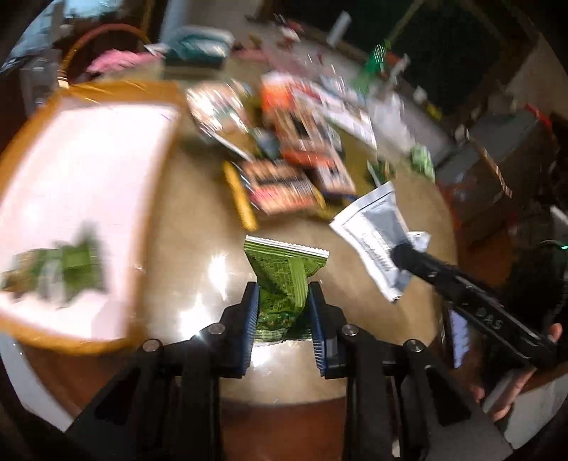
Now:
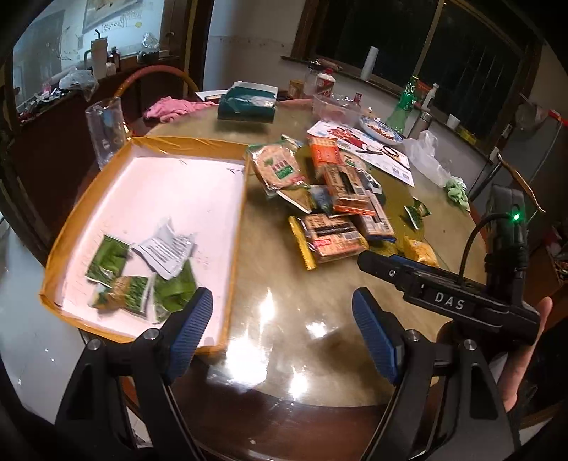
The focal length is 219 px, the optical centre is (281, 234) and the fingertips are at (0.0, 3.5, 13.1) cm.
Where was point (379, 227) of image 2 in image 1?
[338, 181]
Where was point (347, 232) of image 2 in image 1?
[297, 183]
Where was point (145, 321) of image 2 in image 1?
[48, 306]
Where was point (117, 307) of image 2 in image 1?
[25, 290]
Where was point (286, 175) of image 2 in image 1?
[226, 116]
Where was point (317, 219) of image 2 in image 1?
[262, 168]
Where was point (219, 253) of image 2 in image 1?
[136, 210]
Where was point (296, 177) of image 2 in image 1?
[238, 119]
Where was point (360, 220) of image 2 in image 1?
[315, 170]
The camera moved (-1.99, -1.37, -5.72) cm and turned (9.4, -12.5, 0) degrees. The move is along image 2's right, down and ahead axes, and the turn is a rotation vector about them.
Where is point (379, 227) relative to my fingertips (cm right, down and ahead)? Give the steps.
In image 1: (338, 181)
Lens distortion: too large to triangulate
Depth ~ 31.5 cm
Right of the camera ~ 15.1 cm
Down from the camera ~ -1.1 cm
Offset = (right, down, depth) - fingertips = (15.1, -1.1, 31.5) - (0.0, 3.5, 13.1) = (15.1, -4.6, 18.4) cm
Would the fingertips close on that exact spot? no
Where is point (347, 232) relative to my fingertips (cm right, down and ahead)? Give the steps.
In image 1: (297, 183)
Lens distortion: too large to triangulate
Depth ~ 29.2 cm
Right of the camera ~ 9.0 cm
Down from the camera ~ -0.3 cm
Offset = (right, down, depth) - fingertips = (9.0, -0.3, 29.2) - (0.0, 3.5, 13.1) = (9.0, -3.8, 16.1) cm
Would the fingertips close on that exact spot? no
